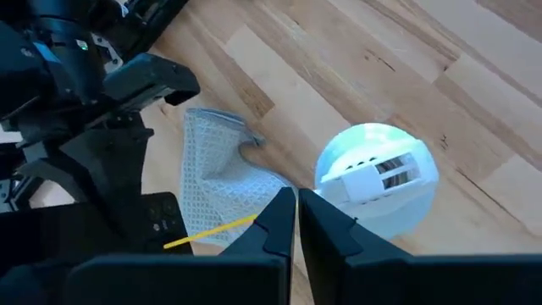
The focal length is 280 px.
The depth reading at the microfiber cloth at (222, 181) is 11.8 in.
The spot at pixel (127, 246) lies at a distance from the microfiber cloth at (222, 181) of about 4.7 in.
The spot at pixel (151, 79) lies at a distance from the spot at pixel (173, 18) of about 12.8 in.
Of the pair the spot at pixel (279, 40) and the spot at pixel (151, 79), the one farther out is the spot at pixel (279, 40).
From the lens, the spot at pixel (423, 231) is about 11.1 in away.
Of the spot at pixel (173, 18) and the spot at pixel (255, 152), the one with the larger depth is the spot at pixel (173, 18).
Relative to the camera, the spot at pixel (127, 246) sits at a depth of 7.8 in.
